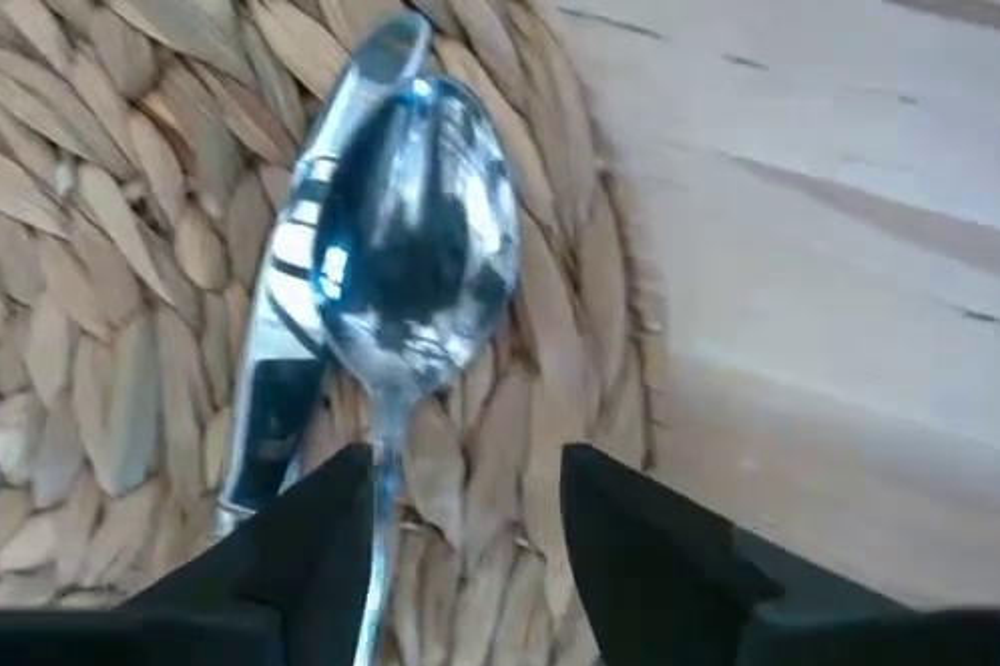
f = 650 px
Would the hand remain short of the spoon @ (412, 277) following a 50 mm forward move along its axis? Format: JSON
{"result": false}
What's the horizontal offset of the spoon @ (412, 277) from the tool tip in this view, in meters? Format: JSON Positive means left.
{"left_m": 0.011}
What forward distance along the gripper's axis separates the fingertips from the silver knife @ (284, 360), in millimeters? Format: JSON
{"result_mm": 33}
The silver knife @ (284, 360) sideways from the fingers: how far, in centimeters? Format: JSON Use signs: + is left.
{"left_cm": 3.8}
